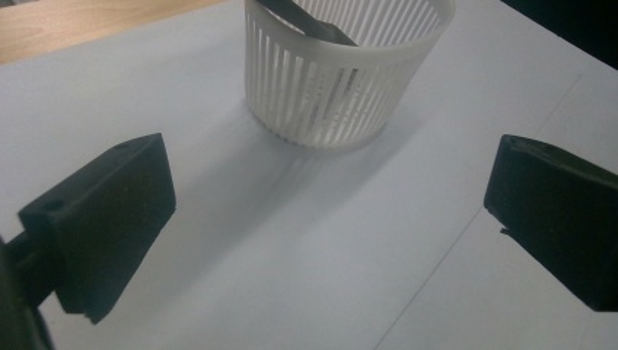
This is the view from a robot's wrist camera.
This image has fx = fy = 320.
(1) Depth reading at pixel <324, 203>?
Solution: 213 mm
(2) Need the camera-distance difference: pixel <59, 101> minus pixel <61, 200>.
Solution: 158 mm
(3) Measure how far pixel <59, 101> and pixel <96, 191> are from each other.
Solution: 209 mm
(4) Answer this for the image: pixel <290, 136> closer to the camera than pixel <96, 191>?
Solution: nope
